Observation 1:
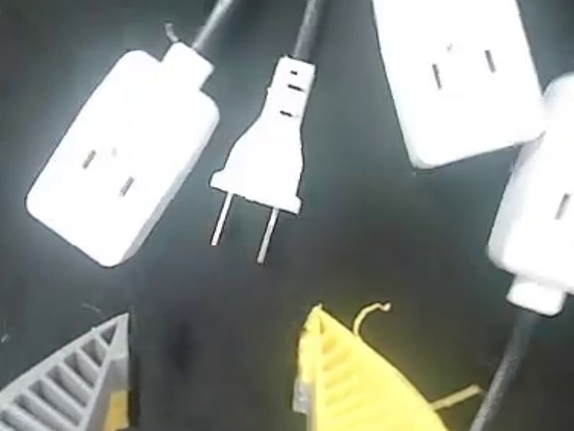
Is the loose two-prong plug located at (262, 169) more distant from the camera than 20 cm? No.
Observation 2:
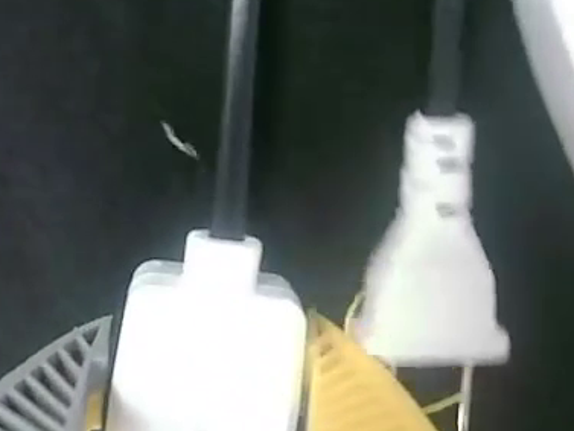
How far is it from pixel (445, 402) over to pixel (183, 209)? 6 cm.
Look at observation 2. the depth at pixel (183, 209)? 11 cm.
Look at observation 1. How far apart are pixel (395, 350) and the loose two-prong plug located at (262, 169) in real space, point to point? 6 cm.
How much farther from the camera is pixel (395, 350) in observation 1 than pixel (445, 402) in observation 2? 5 cm.
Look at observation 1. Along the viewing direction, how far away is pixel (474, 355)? 18 cm.
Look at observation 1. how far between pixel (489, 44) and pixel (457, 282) 6 cm.
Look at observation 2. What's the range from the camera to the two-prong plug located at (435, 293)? 10 cm.
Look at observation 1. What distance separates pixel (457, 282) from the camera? 18 cm.
